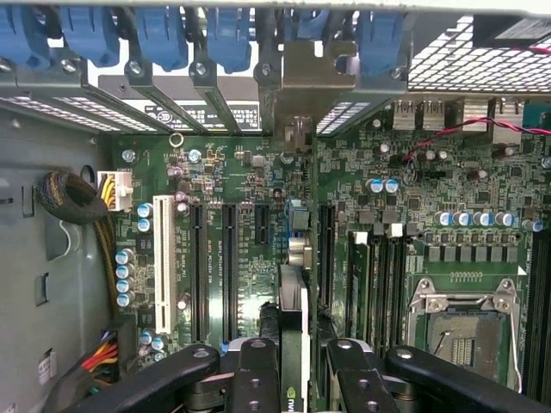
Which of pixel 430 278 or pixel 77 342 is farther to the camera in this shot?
pixel 430 278

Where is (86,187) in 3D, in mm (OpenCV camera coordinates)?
(-99, -12, 177)

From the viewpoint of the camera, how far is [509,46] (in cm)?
8.9

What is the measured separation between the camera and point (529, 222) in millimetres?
219

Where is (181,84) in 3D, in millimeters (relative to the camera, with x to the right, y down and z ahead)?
(-31, -42, 112)

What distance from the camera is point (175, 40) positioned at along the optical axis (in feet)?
0.300

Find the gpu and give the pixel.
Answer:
(293, 301)

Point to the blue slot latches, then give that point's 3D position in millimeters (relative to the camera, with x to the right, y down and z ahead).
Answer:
[228, 35], at (-12, -47, 91)

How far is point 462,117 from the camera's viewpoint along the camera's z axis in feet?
0.620

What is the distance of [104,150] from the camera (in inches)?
8.30

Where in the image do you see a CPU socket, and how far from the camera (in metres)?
(461, 323), 0.224 metres

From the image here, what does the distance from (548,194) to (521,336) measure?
97 millimetres

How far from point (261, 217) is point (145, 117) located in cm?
9.0

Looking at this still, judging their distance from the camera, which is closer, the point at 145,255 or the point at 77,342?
the point at 77,342

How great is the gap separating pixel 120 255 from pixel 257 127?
0.116m

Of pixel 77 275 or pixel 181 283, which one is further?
pixel 181 283

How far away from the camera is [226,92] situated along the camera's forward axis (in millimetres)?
117

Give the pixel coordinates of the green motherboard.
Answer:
[250, 172]

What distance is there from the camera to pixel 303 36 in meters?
0.100

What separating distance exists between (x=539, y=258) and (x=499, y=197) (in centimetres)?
5.0

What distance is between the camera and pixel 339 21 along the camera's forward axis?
99 mm
